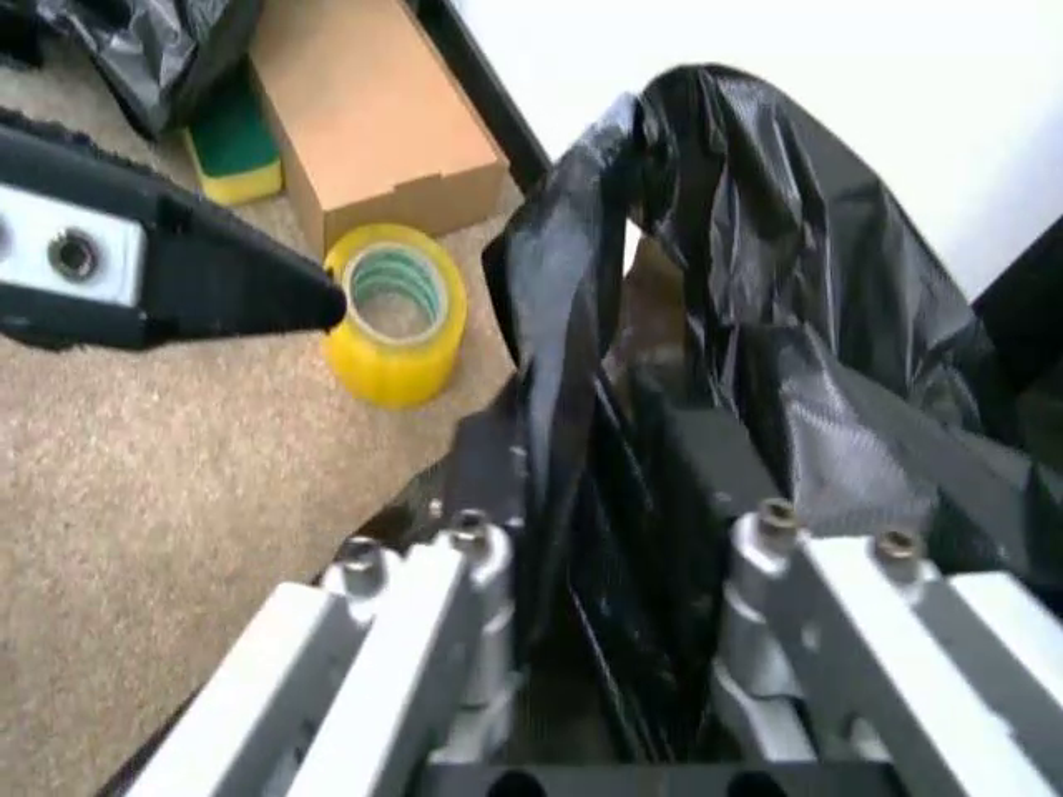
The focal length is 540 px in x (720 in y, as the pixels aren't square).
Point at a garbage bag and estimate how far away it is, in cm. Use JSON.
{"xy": [160, 53], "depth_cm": 42.1}
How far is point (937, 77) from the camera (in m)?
0.303
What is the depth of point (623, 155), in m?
0.123
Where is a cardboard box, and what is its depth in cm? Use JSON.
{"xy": [382, 136], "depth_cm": 49.4}
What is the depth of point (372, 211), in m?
0.470
